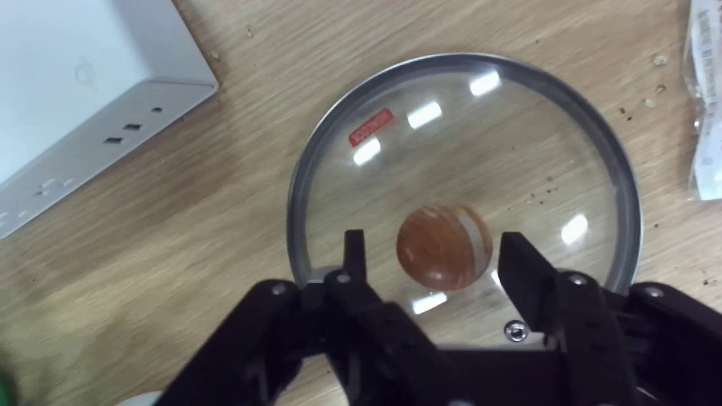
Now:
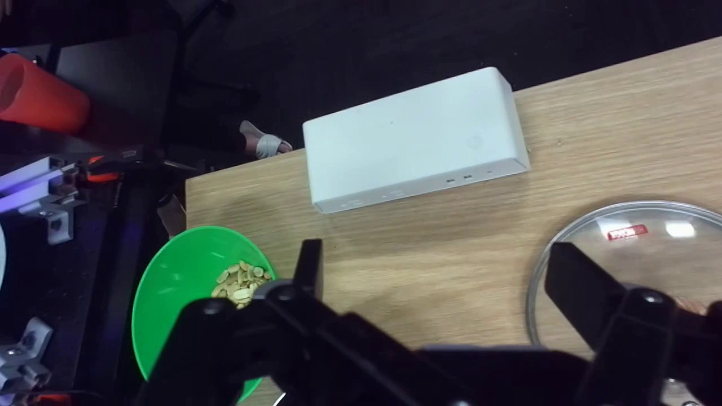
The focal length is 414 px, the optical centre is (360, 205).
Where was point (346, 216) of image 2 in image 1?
[31, 232]
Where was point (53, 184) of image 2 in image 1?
out of view
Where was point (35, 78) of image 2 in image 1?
out of view
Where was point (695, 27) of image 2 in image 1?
out of view
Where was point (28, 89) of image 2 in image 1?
out of view
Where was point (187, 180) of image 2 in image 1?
out of view
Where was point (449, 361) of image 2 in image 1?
on the gripper
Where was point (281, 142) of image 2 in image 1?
hidden
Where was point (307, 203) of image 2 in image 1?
out of view
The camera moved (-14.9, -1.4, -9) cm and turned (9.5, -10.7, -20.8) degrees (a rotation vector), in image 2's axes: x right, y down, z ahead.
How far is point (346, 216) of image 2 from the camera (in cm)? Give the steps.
Same point in image 1: (31, 232)
Lens distortion: small
Without the rotation = (31, 232) rotated by (-9.5, 10.7, 20.8) degrees = (139, 200)
Parallax in x = 139 − 346 = -207 px
Pixels from centre = 139 − 360 = -221 px
Depth = (focal length × move right − pixels from centre × move ahead) / parallax = (414 × (-14.9) − (-221) × (-9)) / (-207) = (-6168.6 − 1989) / (-207) = -8157.6 / (-207) = 39.4 cm
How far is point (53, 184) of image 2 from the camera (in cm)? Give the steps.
Same point in image 1: out of view, so can't triangulate
Estimated depth ≈ 46.8 cm
